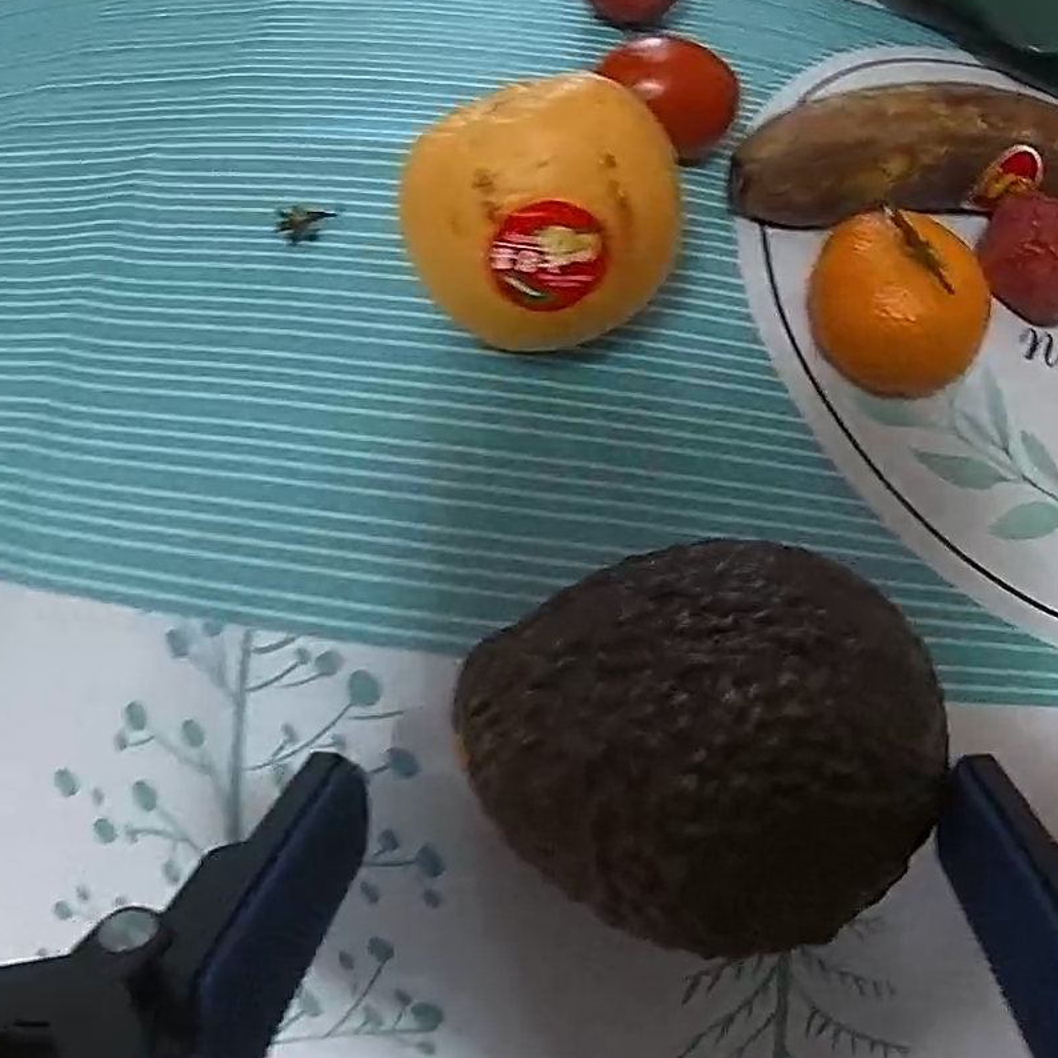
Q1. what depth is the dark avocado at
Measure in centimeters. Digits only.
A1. 9.3

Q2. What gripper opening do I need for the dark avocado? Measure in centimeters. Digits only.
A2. 6.0

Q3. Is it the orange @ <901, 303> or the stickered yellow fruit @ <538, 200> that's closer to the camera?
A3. stickered yellow fruit

